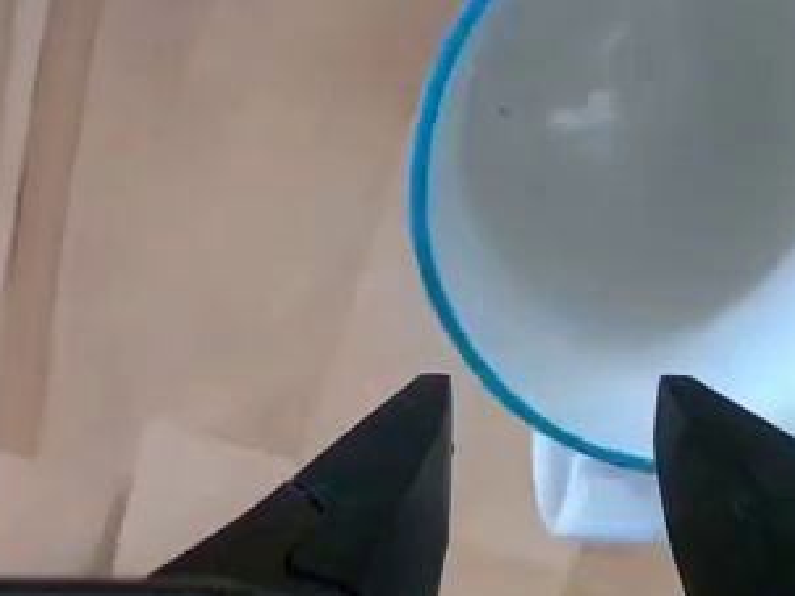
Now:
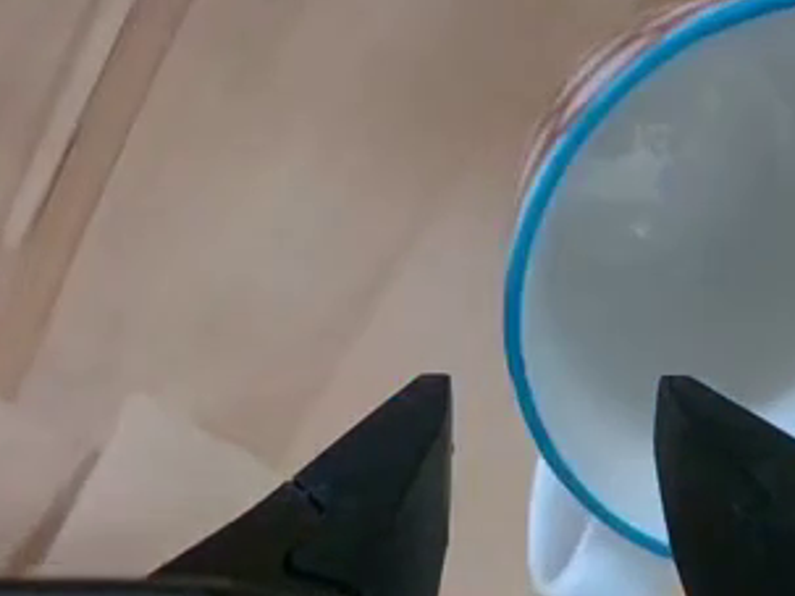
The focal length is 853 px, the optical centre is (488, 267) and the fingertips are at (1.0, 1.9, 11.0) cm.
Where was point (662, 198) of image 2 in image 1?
[604, 118]
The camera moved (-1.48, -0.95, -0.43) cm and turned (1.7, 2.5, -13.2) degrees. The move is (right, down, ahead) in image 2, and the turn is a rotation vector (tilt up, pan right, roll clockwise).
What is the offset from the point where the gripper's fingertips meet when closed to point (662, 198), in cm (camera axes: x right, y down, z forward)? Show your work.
Match in image 1: (604, 118)
Lens distortion: small
Without the rotation = (604, 118) rotated by (-1.7, -2.5, 13.2) degrees = (594, 170)
Disparity in x = 594 - 662 = -68 px
Pixels from centre = 594 - 488 = 106 px
Depth = (focal length · move right - pixels from centre · move ahead) / disparity = (853 · (-1.48) - 106 · (-0.43)) / (-68) = (-1262.44 - (-45.58)) / (-68) = -1216.86 / (-68) = 17.9 cm
Right of the camera = (x - centre x) · depth / focal length = (662 - 488) · 17.9 / 853 = 3.7 cm
Down from the camera = (y - centre y) · depth / focal length = (198 - 267) · 17.9 / 853 = -1.4 cm
Offset = (right, down, depth) - fingertips = (3.7, -1.4, 17.9) - (1.0, 1.9, 11.0) = (2.7, -3.3, 6.9) cm
If I closed now, would that point be between the fingertips? no
